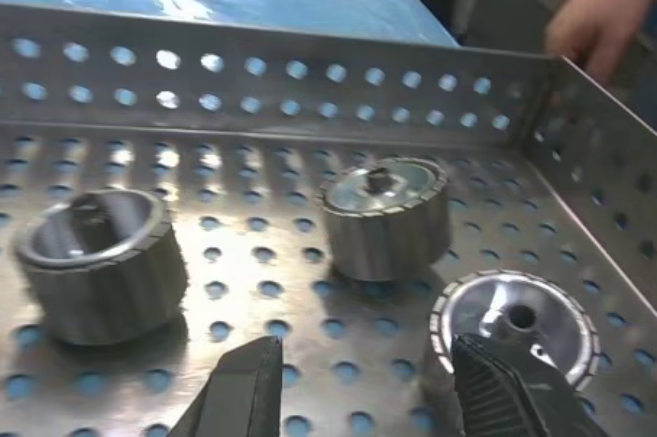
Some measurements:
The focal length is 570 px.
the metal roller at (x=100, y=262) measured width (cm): 3.5
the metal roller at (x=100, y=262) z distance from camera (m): 0.124
